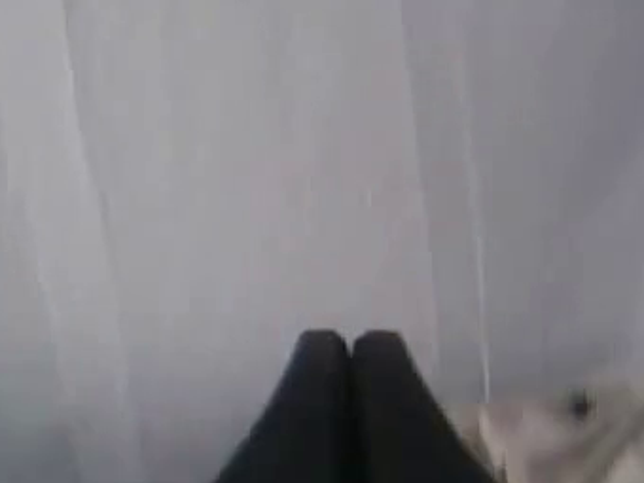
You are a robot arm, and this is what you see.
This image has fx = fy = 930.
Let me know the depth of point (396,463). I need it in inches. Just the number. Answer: 3.4
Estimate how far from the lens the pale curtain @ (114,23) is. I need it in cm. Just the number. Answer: 57.5
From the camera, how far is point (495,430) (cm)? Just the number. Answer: 56.5
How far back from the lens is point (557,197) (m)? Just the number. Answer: 0.597
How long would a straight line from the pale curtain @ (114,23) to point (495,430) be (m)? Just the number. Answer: 0.339
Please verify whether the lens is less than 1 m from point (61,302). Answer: Yes
